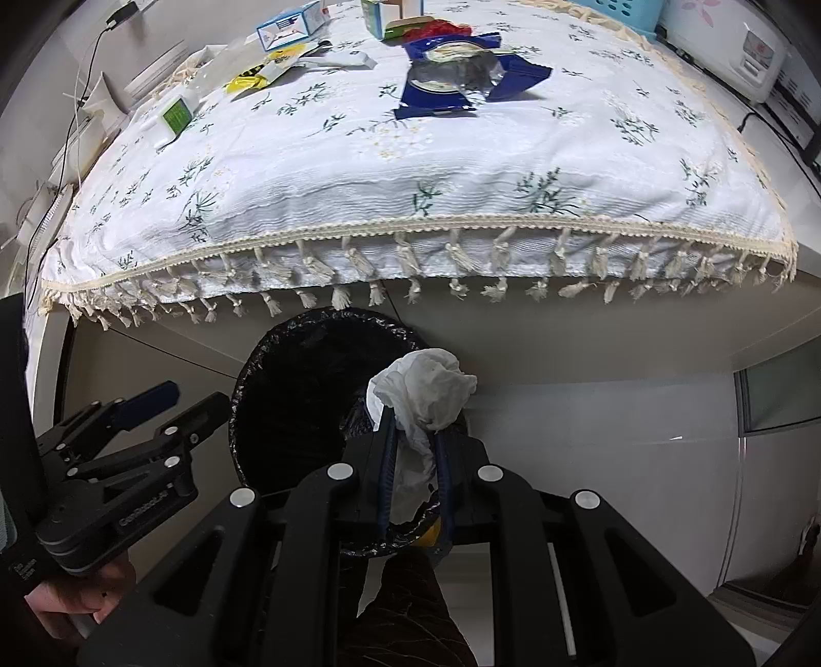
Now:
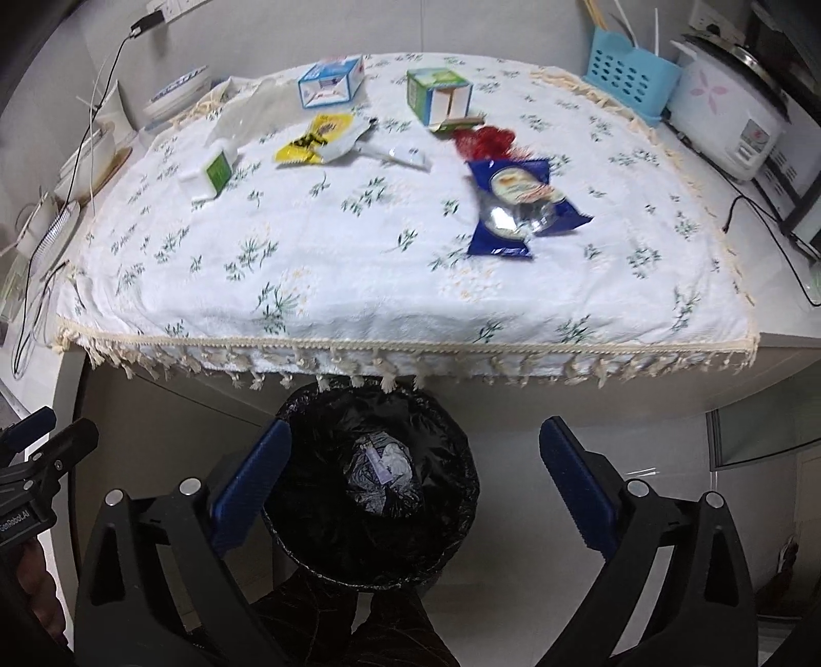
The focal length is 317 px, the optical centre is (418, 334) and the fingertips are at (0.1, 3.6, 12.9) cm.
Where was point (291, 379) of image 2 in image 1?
[241, 304]
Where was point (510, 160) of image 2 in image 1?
[454, 37]
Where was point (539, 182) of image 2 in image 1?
[485, 48]
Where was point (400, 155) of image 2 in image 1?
[340, 58]
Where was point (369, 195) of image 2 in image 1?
[306, 97]
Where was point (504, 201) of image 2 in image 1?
[436, 62]
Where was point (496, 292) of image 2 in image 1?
[425, 146]
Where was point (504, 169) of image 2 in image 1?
[444, 43]
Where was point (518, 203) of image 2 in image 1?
[452, 61]
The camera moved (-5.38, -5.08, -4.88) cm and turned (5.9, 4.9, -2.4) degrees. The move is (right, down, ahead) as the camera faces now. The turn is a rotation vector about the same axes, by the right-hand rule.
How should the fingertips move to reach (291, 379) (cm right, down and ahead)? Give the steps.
Match in image 1: (241, 304)
Lens distortion: too large to triangulate
Estimated depth ~ 27.7 cm
Right of the camera ~ -11.8 cm
Down from the camera ~ 4.2 cm
Offset = (right, down, depth) - fingertips = (-11.8, 4.2, 27.7) - (0.1, 3.6, 12.9) = (-11.9, 0.6, 14.8) cm
Would the fingertips close on that exact spot? no
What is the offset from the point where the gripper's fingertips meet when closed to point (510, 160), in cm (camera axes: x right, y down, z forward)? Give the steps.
Match in image 1: (454, 37)
Lens distortion: large, but it has little effect on this depth
With the camera's turn undone = (454, 37) rotated by (-5.9, -4.9, 2.4) degrees = (436, 96)
Disparity in x = 436 - 510 = -74 px
Pixels from centre = 436 - 418 = 18 px
Depth = (focal length * move right - pixels from centre * move ahead) / disparity = (317 * (-5.38) - 18 * (-4.88)) / (-74) = (-1705.46 - (-87.84)) / (-74) = -1617.62 / (-74) = 21.9 cm
Right of the camera ~ 7.4 cm
Down from the camera ~ -14.0 cm
Offset = (right, down, depth) - fingertips = (7.4, -14.0, 21.9) - (0.1, 3.6, 12.9) = (7.3, -17.6, 9.0) cm
Would the fingertips close on that exact spot? no
